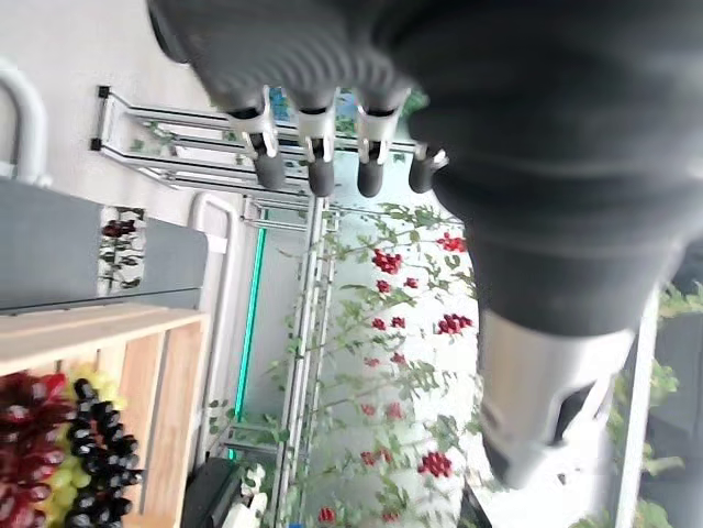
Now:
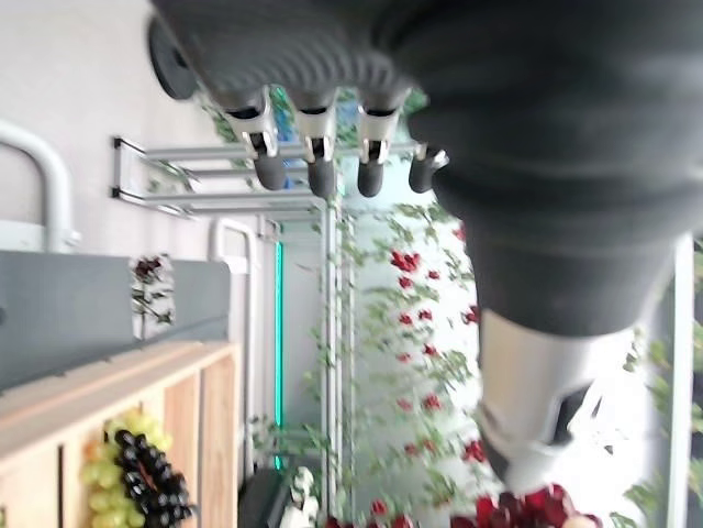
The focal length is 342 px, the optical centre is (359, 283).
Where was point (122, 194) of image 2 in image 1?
[103, 147]
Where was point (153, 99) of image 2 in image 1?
[147, 53]
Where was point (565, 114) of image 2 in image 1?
on the gripper
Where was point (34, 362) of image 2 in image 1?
out of view
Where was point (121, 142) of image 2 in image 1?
[107, 93]
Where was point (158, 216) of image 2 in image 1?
[139, 177]
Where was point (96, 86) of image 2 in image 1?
[89, 30]
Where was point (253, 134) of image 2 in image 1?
on the gripper
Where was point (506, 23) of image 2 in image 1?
on the gripper
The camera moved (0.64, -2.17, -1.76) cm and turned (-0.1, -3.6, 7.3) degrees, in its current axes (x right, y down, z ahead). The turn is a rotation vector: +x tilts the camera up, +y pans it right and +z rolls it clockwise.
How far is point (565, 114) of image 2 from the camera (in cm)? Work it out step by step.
In image 1: it moves with the camera, so can't triangulate
Depth by eye ≈ 5.1 cm
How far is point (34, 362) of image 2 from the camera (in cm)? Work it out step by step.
In image 1: out of view, so can't triangulate
Depth by eye ≈ 32.3 cm
